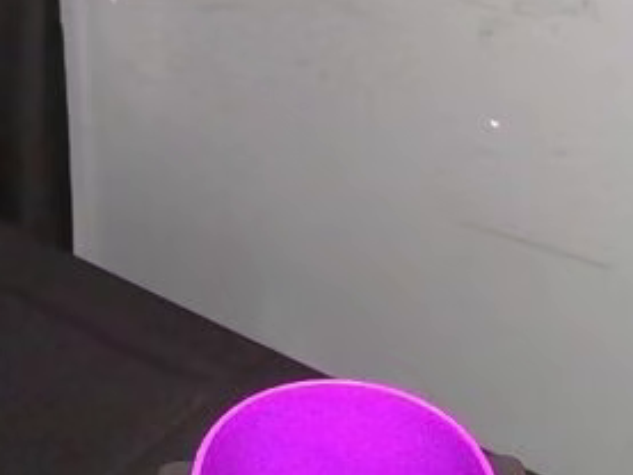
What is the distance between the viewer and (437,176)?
727 mm

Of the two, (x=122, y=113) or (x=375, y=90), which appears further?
(x=122, y=113)

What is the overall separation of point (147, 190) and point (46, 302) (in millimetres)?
424

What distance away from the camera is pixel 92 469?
40.0 centimetres

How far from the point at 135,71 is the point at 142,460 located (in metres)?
0.544

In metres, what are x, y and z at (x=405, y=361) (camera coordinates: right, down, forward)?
(0.080, 0.112, 0.821)

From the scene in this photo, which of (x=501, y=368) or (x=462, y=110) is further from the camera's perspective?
(x=501, y=368)

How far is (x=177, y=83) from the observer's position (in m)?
0.847

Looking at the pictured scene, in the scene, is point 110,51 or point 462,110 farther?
point 110,51

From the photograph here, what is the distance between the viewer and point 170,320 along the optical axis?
504 millimetres

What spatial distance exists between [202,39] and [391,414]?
676 mm

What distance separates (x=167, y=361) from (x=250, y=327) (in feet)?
1.478

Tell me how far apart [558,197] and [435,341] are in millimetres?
183

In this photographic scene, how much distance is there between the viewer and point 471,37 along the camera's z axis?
0.667m

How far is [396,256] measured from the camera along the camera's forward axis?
77.9cm

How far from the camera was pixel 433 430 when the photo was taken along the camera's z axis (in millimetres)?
179

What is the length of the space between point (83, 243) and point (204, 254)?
184 mm

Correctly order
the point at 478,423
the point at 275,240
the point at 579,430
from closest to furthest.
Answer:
the point at 579,430, the point at 478,423, the point at 275,240

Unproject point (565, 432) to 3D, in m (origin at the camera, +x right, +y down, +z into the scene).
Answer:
(0.204, 0.160, 0.749)

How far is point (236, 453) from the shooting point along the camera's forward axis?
0.179m

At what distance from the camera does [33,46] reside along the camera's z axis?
2.806ft

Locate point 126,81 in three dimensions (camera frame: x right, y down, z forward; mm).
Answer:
(-188, -155, 883)

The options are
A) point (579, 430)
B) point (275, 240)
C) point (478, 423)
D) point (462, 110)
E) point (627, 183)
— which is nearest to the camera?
point (627, 183)
